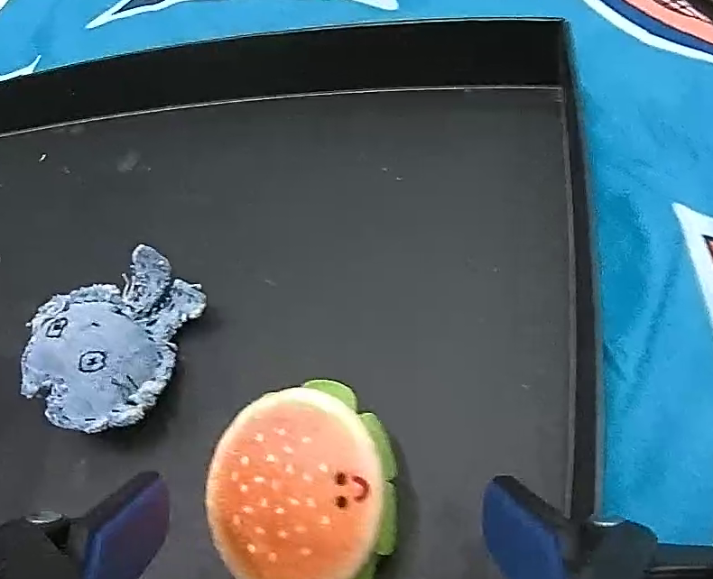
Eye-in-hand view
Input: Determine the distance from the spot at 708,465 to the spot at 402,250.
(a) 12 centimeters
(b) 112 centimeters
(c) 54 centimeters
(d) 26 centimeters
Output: a
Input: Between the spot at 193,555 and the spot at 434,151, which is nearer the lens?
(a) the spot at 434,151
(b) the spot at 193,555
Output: b
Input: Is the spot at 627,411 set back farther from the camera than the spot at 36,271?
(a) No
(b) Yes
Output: a
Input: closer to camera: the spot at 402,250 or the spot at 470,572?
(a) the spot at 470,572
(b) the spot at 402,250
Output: a
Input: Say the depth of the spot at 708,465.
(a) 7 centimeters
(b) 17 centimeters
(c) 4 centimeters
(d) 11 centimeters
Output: b
